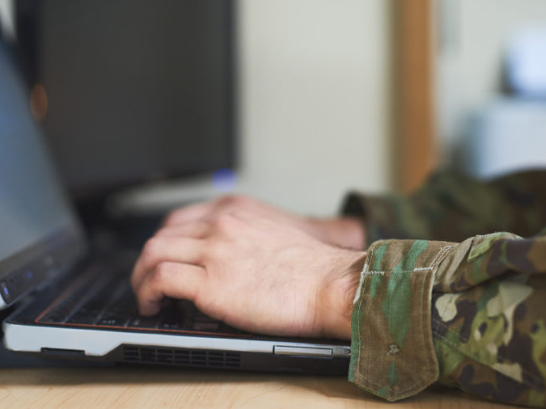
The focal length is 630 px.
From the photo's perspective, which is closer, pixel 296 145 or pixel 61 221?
pixel 61 221

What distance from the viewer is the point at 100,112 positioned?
963 mm

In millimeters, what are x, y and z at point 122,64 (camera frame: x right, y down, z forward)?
(-240, -224, 1009)

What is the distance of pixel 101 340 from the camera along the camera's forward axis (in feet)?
1.52

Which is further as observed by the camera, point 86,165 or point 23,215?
point 86,165

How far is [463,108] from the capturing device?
3.29m

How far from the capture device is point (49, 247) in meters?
0.67

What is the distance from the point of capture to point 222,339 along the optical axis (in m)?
0.46

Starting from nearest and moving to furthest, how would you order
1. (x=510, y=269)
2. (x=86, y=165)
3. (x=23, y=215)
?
(x=510, y=269), (x=23, y=215), (x=86, y=165)

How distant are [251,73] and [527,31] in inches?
78.7

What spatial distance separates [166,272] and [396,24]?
128 cm

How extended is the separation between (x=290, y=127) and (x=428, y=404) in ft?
4.03

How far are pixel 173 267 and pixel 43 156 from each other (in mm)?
373

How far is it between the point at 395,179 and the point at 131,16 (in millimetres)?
853

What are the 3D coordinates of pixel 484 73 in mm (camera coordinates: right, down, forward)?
(1093, -677, 3333)

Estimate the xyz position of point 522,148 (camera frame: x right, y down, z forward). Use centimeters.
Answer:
(102, -23, 264)

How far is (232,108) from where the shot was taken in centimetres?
145

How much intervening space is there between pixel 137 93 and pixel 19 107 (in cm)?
32

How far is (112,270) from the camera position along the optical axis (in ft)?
2.40

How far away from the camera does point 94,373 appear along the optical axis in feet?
1.64

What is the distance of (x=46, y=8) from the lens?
835 millimetres

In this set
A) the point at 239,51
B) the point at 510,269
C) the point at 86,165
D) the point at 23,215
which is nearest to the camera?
the point at 510,269

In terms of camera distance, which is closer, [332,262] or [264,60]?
[332,262]
